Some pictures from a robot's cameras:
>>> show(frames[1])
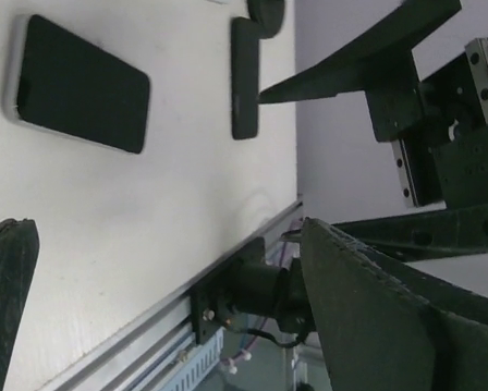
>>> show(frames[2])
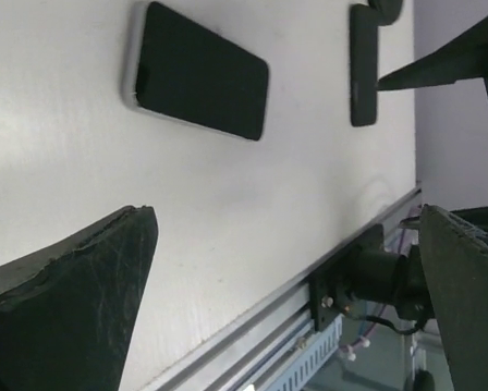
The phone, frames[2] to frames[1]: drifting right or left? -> left
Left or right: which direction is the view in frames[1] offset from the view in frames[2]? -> right
